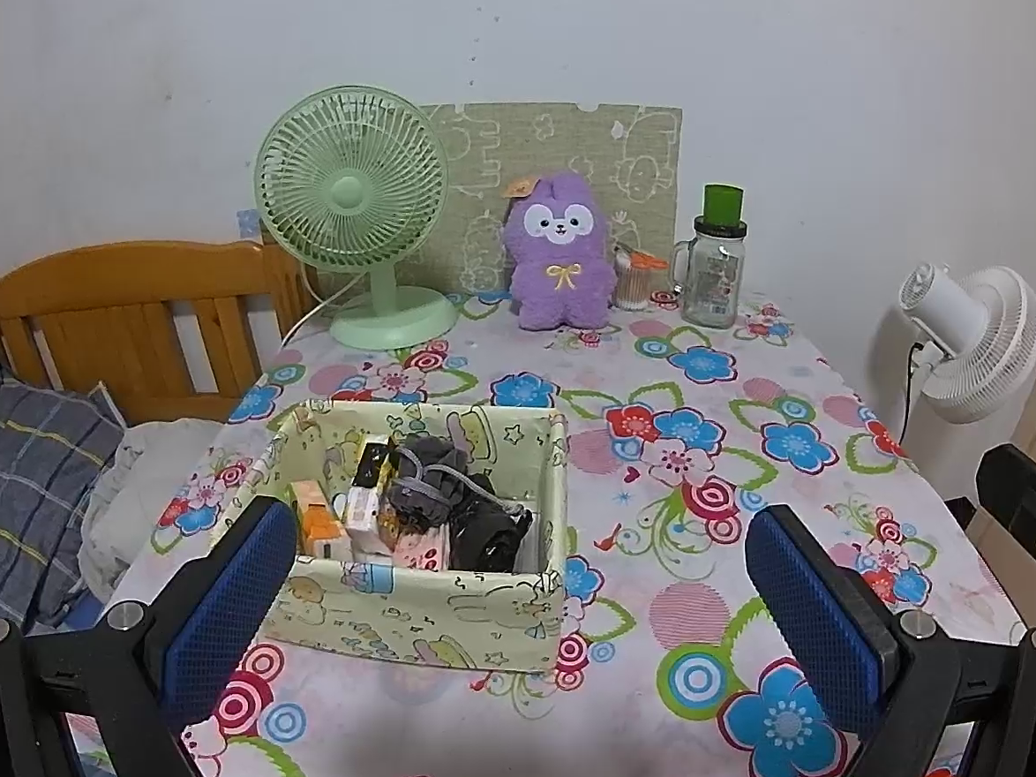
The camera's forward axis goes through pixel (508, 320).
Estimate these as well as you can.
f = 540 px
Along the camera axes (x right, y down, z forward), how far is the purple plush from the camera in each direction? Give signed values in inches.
(2.3, -4.9, 27.1)
